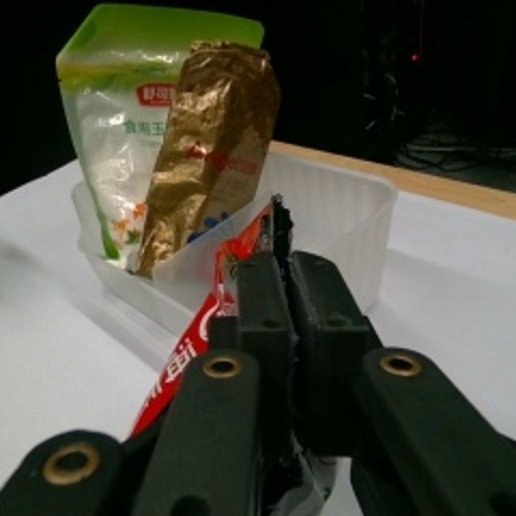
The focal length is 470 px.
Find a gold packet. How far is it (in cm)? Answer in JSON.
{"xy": [224, 104], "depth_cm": 32.1}
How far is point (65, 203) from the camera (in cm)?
56.4
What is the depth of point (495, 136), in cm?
175.4
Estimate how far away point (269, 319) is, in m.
0.080
